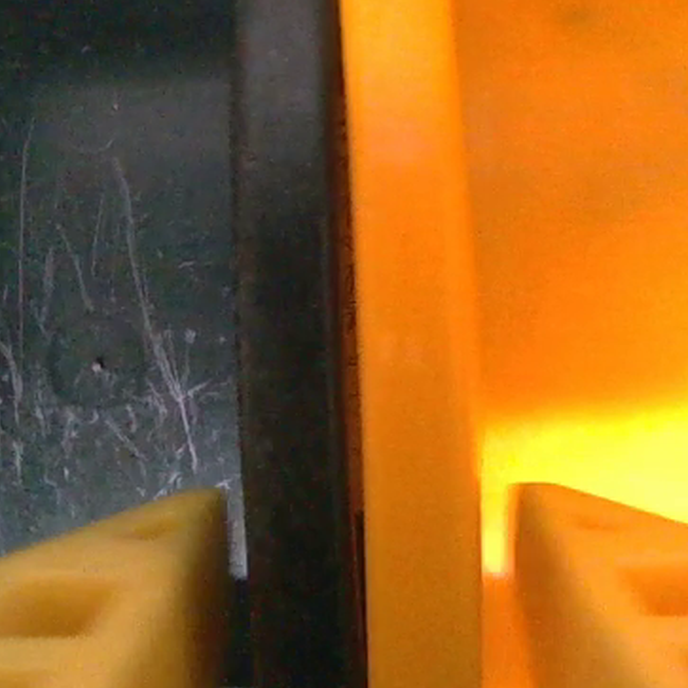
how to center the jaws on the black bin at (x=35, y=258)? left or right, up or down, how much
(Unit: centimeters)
Left 6.7 cm, up 0.4 cm
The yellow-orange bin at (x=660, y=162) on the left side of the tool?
No
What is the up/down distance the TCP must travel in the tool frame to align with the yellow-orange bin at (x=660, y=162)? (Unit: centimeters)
Up 2.6 cm
